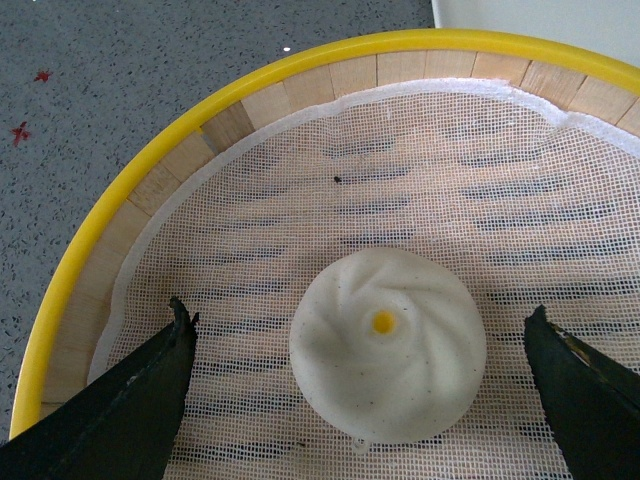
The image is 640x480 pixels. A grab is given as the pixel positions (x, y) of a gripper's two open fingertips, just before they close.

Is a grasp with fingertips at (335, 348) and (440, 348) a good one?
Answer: No

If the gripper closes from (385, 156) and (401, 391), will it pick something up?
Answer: No

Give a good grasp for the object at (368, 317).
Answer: [[267, 343], [518, 353]]

